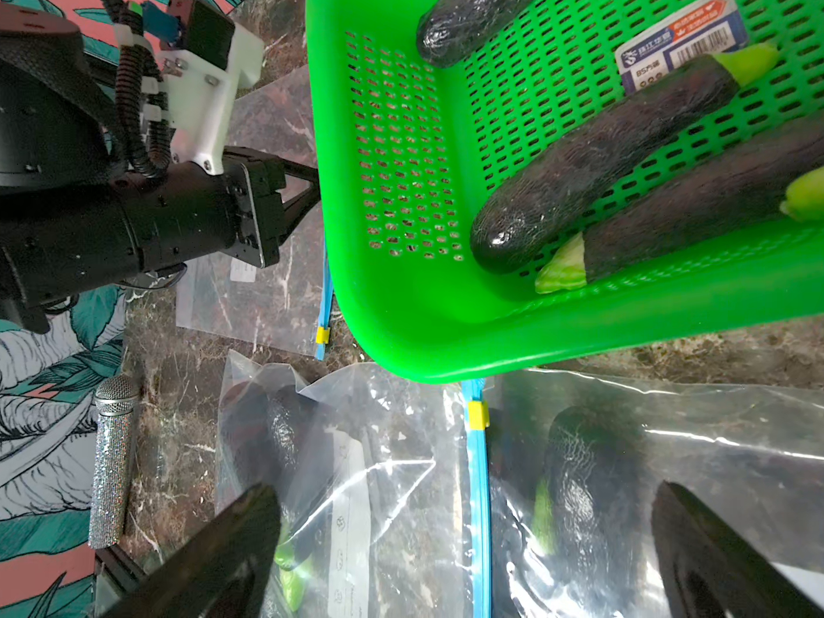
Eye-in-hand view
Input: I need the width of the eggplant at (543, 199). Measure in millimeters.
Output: ~29 millimeters
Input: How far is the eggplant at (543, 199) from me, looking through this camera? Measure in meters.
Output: ~0.197 meters
